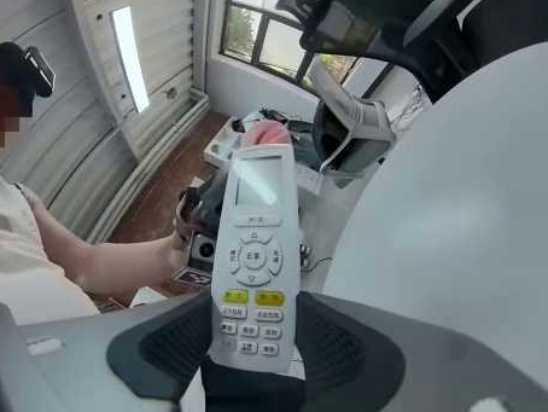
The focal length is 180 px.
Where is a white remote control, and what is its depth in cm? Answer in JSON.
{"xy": [256, 272], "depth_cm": 9.5}
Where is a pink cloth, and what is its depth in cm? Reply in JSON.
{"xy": [267, 132], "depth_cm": 16.7}
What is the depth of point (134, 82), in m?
1.663
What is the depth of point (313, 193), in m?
2.986
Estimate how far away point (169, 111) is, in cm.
327.5
